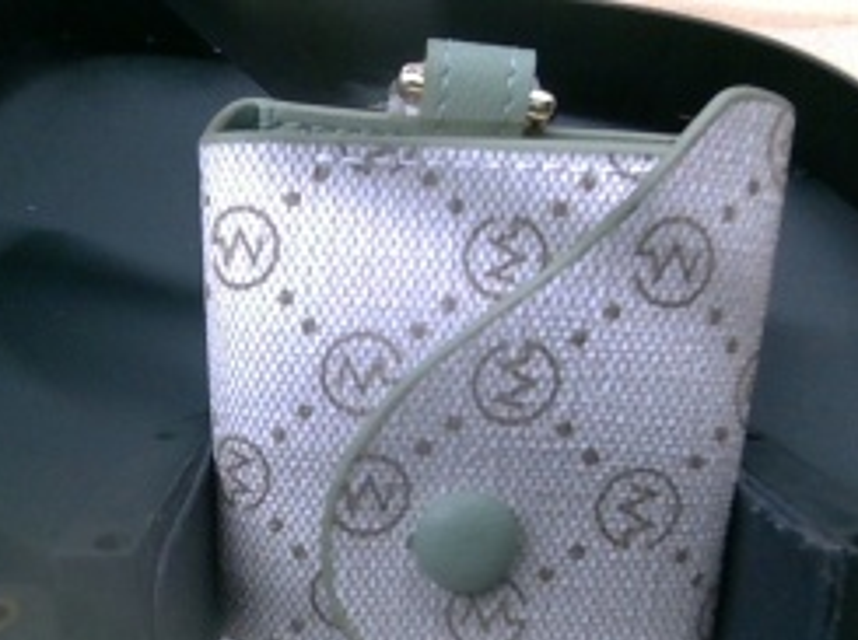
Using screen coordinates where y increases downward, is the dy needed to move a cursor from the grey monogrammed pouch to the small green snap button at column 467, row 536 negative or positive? Positive
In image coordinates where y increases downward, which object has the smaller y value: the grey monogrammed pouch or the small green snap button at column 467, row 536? The grey monogrammed pouch
